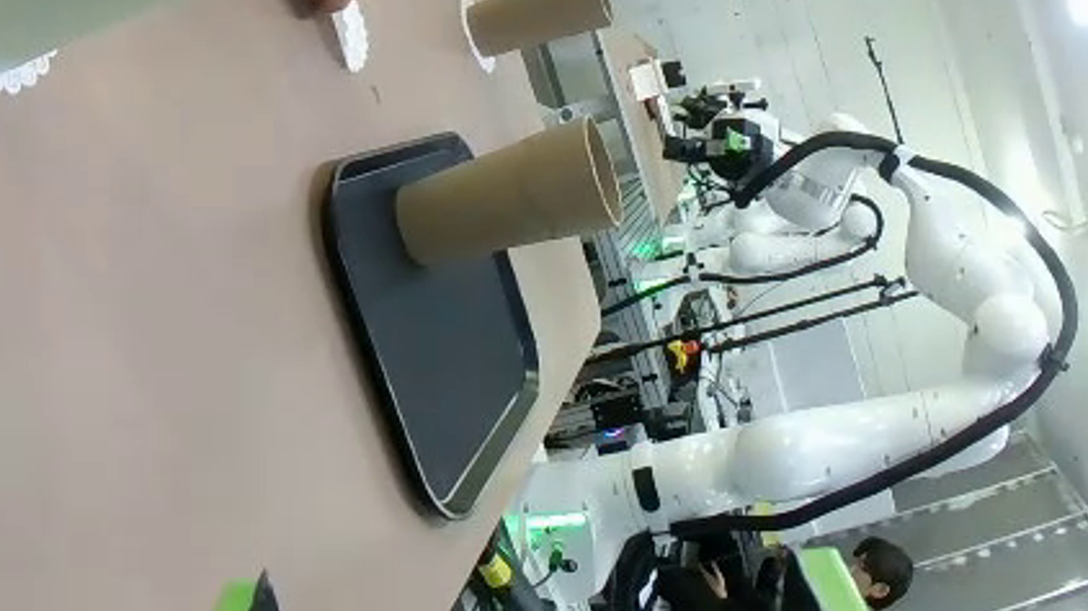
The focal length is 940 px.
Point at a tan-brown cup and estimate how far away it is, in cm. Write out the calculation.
Position in the image: (547, 184)
Edges: (400, 232), (612, 168)
Apparent size = sqrt((612 - 400)^2 + (232 - 168)^2) = 221 px
Actual size ≈ 16.4 cm
Distance from the camera = focal length * actual size / apparent size = 940 * 16.4 / 221 = 69.8 cm
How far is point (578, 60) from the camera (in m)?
3.549
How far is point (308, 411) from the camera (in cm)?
51.8
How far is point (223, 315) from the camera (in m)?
0.458
